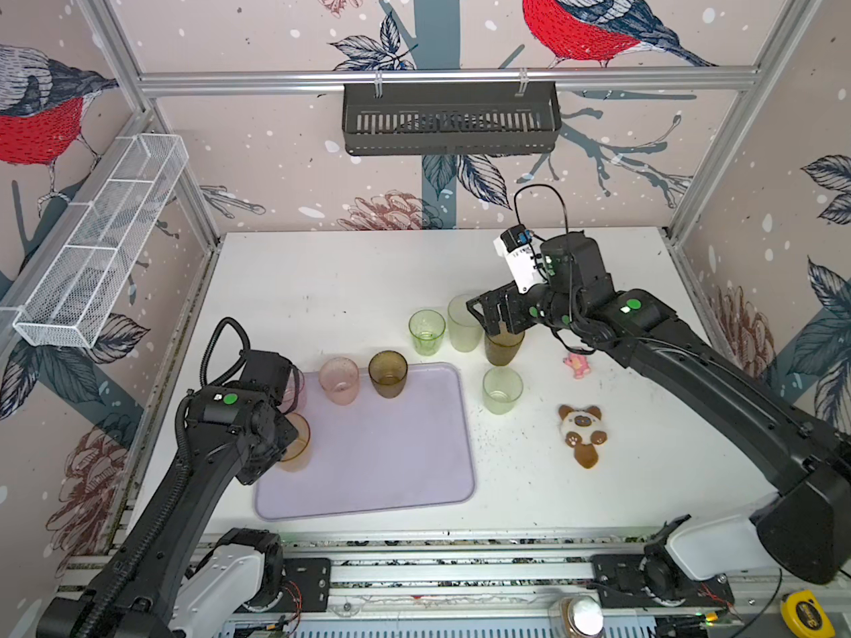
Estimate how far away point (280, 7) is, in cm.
86.8
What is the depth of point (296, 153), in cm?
108.9
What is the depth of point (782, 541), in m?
0.447
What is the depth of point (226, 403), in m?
0.558
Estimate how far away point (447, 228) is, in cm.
126.3
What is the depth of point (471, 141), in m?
1.061
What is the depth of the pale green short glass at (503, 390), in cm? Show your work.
Edge pixels: (503, 365), (503, 414)
True size ≈ 9.4 cm
Apparent size = 414 − 365 = 49 px
Focal length ≈ 490 px
Depth = focal length × true size ÷ apparent size = 490 × 9.4 ÷ 49 = 94.0 cm
